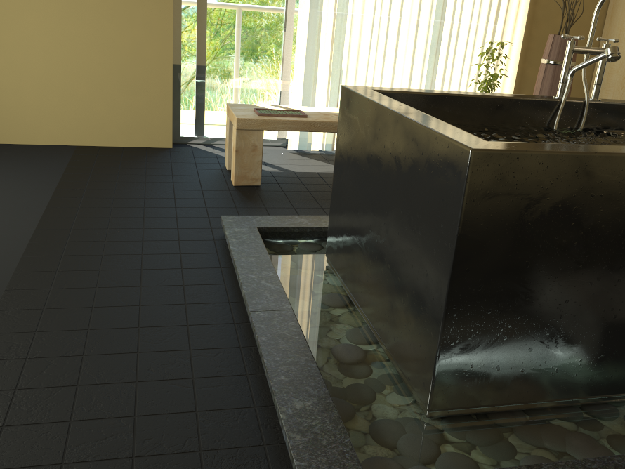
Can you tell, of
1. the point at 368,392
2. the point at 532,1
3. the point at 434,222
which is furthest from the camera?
the point at 532,1

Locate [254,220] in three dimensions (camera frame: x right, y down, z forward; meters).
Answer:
(-0.27, -0.07, 2.86)

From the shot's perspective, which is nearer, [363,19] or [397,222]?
[397,222]

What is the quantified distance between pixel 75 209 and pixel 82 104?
1412mm

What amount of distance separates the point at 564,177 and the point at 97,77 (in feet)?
11.3

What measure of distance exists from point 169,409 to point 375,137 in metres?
1.03

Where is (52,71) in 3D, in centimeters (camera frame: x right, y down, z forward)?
(-170, -107, 405)

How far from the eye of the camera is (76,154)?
403cm

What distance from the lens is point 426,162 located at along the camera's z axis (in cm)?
163

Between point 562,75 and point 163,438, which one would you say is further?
point 562,75

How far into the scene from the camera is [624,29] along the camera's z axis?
4.63 m

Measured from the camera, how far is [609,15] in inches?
188

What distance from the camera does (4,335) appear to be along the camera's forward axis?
1909 mm

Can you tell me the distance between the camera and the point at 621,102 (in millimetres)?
2569

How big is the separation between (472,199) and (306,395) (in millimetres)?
650

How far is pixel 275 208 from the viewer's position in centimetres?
331

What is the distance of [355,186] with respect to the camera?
221cm

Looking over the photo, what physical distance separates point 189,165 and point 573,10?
2.69 m

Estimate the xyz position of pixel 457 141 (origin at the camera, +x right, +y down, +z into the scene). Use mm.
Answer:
(342, -220, 1468)

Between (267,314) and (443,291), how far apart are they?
2.20 ft

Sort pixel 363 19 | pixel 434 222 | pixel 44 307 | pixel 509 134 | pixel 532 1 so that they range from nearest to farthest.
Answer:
1. pixel 434 222
2. pixel 44 307
3. pixel 509 134
4. pixel 363 19
5. pixel 532 1

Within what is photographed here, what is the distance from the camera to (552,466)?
56.1 inches
